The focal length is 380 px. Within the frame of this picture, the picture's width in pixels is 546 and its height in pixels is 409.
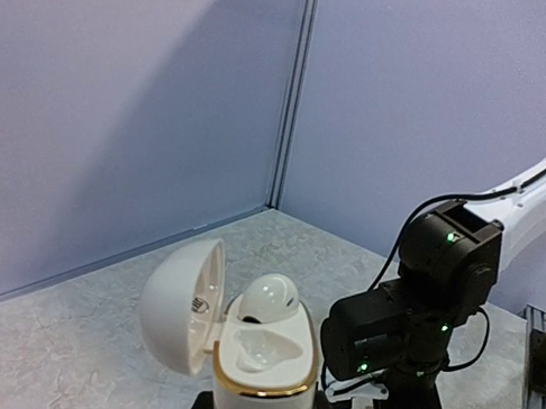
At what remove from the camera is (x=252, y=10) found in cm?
76.0

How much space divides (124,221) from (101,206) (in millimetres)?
66

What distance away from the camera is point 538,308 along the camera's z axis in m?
0.73

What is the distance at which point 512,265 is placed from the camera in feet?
2.48

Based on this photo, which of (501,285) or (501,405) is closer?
(501,405)

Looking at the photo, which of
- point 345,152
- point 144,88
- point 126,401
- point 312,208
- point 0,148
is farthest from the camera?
point 312,208

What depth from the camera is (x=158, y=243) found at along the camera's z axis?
0.74m

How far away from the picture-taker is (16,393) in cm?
33.9

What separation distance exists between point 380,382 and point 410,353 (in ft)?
0.20

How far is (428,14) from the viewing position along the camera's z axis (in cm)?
75.3

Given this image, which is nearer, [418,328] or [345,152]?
[418,328]

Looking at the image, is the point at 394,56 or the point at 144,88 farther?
the point at 394,56

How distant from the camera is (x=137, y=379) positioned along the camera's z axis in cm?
41.8

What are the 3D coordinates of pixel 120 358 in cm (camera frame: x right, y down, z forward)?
(-19.6, 20.0, 44.1)

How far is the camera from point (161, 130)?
2.247 feet

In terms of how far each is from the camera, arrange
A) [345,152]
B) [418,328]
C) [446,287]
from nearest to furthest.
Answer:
[446,287] < [418,328] < [345,152]

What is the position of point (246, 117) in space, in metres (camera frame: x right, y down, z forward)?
(-0.061, -0.204, 0.880)

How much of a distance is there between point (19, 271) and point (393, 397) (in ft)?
1.87

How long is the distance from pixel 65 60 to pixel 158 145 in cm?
25.5

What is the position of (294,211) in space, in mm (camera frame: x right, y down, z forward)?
(62, 21, 1078)

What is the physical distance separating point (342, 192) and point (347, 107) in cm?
21.8

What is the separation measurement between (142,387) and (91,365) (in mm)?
74

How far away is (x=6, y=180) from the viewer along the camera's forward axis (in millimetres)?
461
